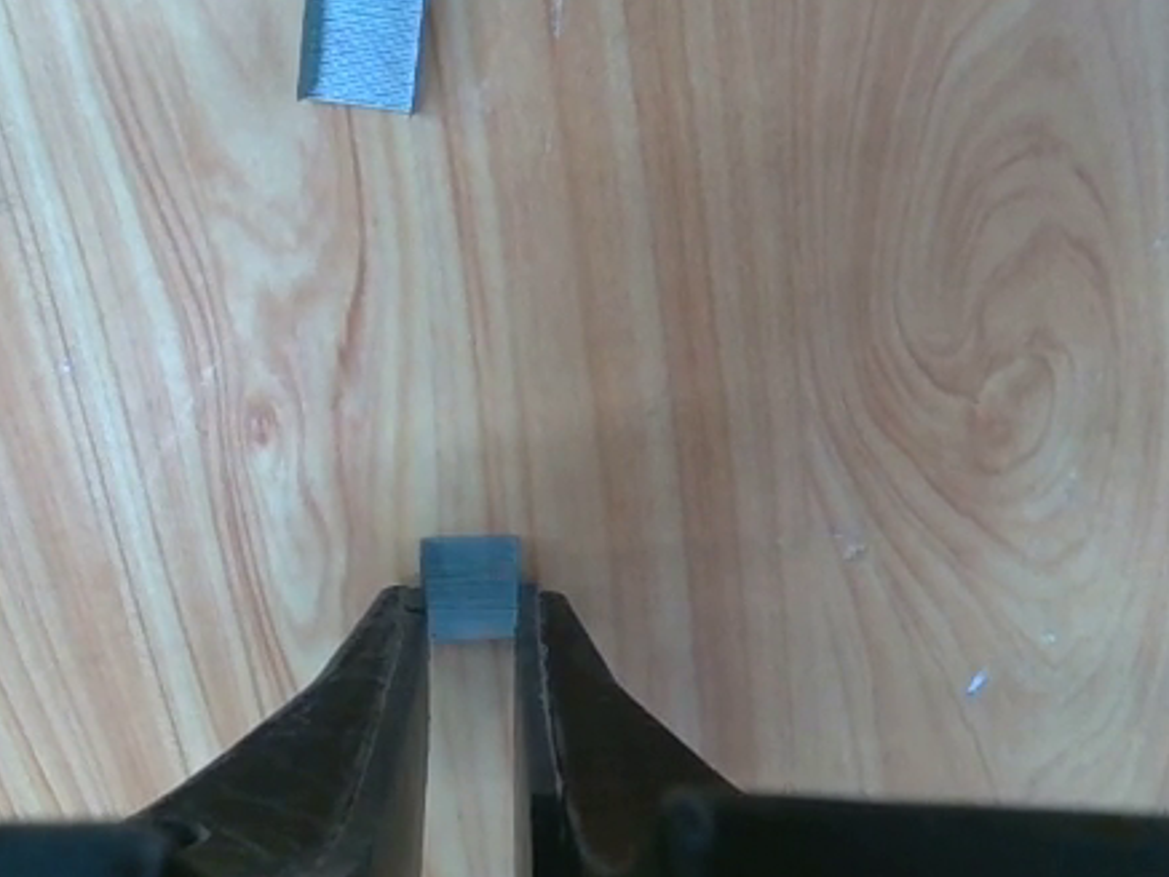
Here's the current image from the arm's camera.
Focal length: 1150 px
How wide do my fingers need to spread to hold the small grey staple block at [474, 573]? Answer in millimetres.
About 12 millimetres, judging by the image.
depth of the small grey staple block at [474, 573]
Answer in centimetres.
The depth is 14.9 centimetres.
